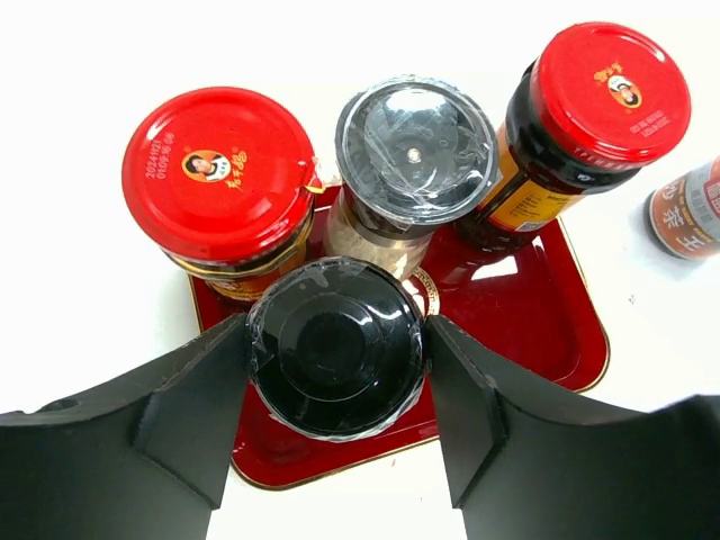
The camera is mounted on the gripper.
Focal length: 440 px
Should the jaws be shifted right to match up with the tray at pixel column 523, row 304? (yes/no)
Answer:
Yes
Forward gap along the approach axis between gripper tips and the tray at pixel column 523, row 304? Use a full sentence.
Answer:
Along the tool axis, the tray at pixel column 523, row 304 sits beyond the tool tip by 8.8 centimetres.
